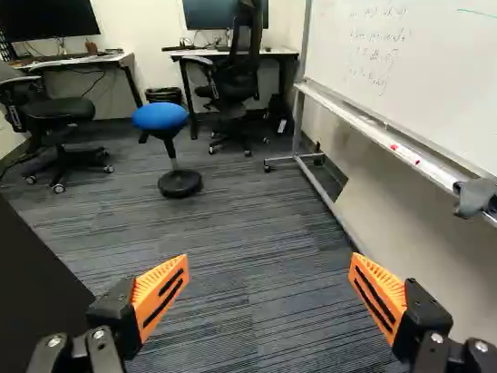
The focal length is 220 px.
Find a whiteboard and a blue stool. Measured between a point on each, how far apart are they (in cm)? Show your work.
Whiteboard: at (442, 60), depth ≈ 59.8 cm
Blue stool: at (160, 120), depth ≈ 125.0 cm
Difference in the image plane ≈ 111.5 cm
Depth difference = 125.0 - 59.8 = 65.2 cm
Total distance = √(difference in the image plane² + depth difference²) = √(111.5² + 65.2²) = 129.2 cm
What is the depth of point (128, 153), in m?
2.15
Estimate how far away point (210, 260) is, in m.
1.19
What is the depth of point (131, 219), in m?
1.44
